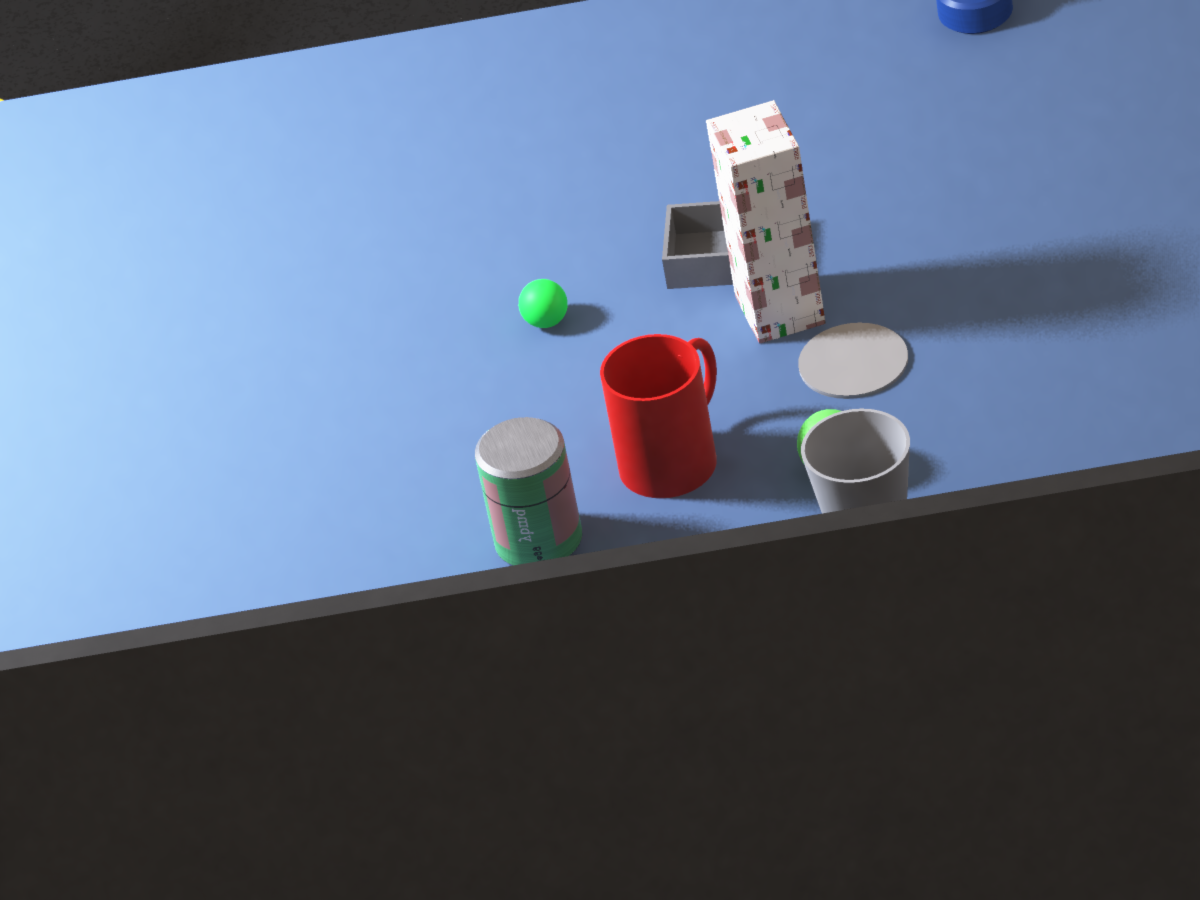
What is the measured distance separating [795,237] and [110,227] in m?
0.693

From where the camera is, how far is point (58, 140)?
4483 mm

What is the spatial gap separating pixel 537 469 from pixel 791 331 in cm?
34.6

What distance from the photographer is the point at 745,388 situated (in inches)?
160.49

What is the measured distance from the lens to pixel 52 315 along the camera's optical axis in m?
4.288

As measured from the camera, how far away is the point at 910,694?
139.94 inches

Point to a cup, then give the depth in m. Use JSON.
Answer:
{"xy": [857, 459], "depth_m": 3.915}

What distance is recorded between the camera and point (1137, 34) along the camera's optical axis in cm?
436.3

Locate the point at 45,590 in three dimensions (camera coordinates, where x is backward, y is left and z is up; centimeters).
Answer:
(-401.5, 46.7, -11.8)

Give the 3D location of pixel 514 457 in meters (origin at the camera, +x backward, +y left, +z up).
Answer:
(-3.886, 0.070, -0.006)

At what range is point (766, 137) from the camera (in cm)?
400.8

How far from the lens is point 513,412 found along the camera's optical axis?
4097 mm

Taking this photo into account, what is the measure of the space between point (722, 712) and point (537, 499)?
40.1 cm

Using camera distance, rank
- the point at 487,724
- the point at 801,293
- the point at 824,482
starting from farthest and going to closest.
the point at 801,293, the point at 824,482, the point at 487,724

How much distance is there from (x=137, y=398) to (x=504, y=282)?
1.118ft

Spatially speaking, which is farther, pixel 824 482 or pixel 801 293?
pixel 801 293

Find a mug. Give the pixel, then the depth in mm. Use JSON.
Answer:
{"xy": [661, 413], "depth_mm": 3926}

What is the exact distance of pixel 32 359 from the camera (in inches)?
167.17

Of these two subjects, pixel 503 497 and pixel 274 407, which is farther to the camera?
pixel 274 407
